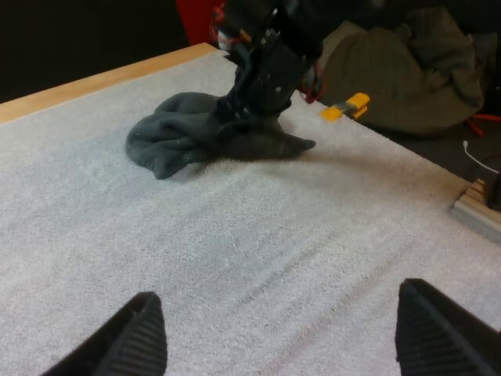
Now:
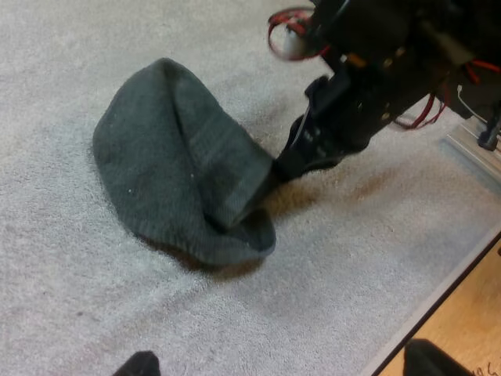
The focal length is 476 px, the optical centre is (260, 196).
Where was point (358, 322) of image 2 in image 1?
out of view
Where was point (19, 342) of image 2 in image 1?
out of view
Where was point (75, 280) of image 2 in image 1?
out of view
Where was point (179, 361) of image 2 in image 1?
out of view
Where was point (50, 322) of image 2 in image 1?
out of view
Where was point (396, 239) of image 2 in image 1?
hidden
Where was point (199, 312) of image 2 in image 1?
out of view
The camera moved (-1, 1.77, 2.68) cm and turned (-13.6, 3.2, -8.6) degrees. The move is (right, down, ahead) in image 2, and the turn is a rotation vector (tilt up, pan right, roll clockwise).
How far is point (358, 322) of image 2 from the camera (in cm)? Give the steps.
Match in image 1: out of view, so can't triangulate
Depth by eye ≈ 42.7 cm
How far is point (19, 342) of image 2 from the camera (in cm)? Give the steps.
Match in image 1: out of view, so can't triangulate
Depth by eye ≈ 33.9 cm
